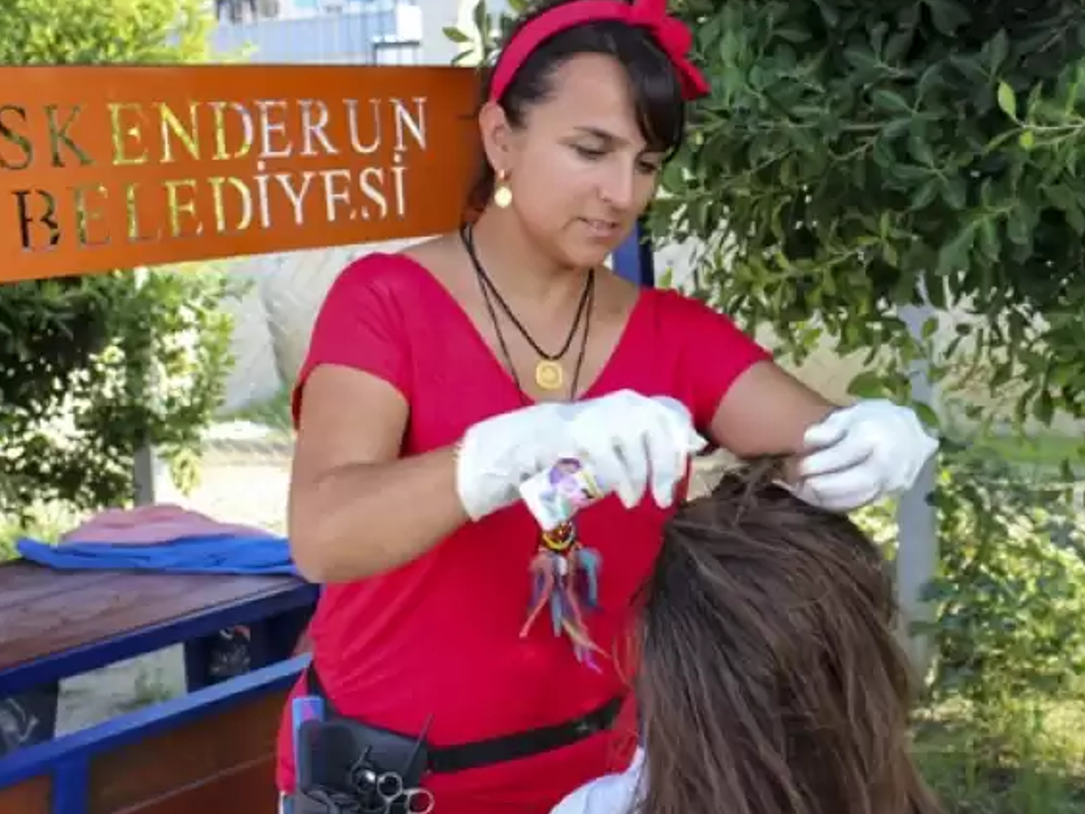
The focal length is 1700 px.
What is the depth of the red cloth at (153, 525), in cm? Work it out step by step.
Edge pixels: (61, 541), (259, 528)
Real size ≈ 37.4 cm
Size in the image = √((259 − 61)² + (541 − 528)²) = 198 px
Depth = focal length × real size ÷ size in the image = 1700 × 37.4 ÷ 198 = 321.1 cm
